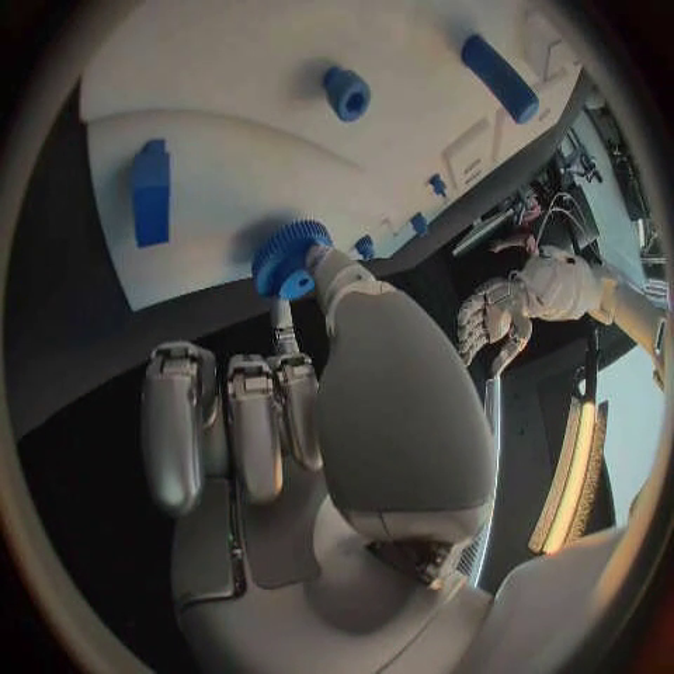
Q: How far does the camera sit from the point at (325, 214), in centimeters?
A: Approximately 14.0 centimeters.
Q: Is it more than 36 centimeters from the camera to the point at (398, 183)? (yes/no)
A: No.
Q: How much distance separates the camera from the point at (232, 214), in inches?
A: Its depth is about 3.5 inches.
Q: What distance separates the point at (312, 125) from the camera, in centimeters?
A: About 6.4 centimeters from the camera.
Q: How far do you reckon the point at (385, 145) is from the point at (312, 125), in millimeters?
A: 56 millimeters
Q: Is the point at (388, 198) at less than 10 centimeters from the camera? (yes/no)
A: No.
